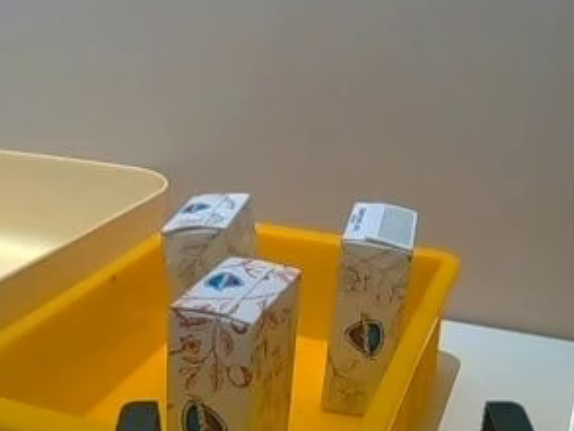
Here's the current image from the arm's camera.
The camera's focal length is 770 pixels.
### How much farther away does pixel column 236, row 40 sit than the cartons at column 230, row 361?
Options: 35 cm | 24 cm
24 cm

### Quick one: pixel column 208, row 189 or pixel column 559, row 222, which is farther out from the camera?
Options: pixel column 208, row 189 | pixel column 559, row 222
pixel column 208, row 189

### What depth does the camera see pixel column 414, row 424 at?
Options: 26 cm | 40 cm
40 cm

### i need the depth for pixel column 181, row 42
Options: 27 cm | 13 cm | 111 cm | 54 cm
54 cm

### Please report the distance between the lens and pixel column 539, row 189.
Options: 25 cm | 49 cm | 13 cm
49 cm

